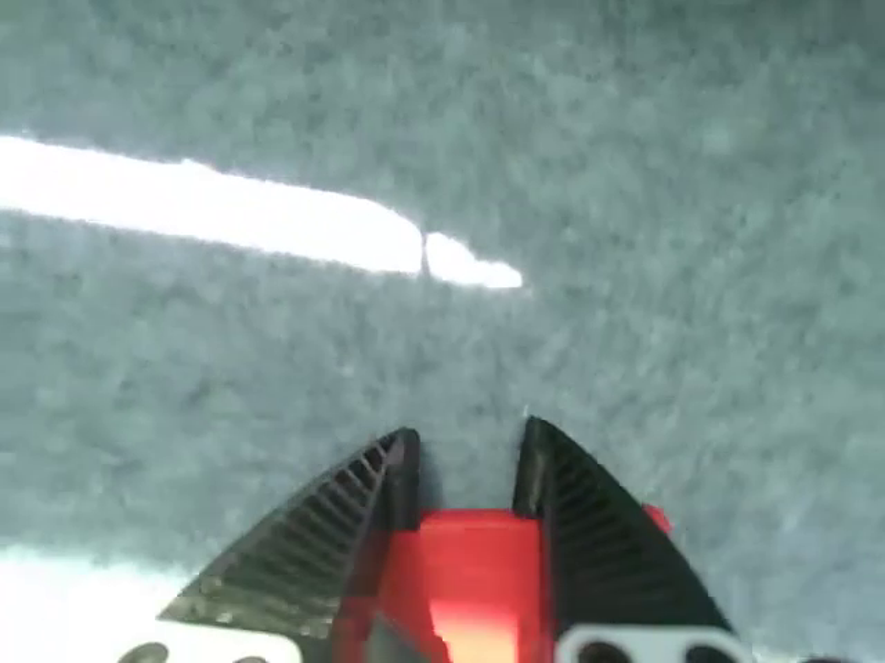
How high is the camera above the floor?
Approx. 12.0 cm
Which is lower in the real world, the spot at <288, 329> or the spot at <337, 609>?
The spot at <288, 329>
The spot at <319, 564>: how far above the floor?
Approx. 3.2 cm
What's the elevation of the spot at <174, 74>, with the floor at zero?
Approx. 0.0 cm
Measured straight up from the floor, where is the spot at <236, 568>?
Approx. 3.4 cm
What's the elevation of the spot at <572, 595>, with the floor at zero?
Approx. 3.9 cm
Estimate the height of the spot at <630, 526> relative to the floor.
Approx. 2.7 cm
